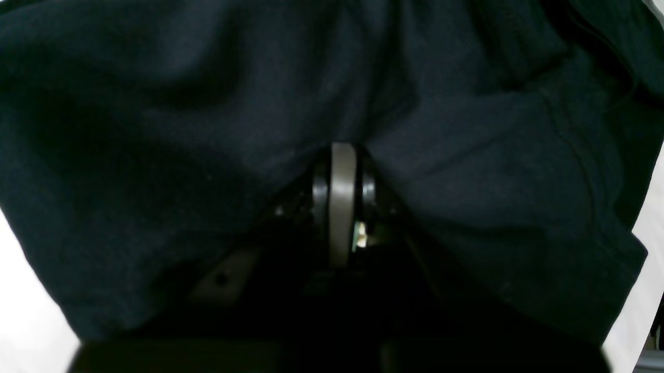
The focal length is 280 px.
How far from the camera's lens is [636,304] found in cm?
15.4

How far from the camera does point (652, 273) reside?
0.519 feet

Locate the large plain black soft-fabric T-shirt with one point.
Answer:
(217,129)
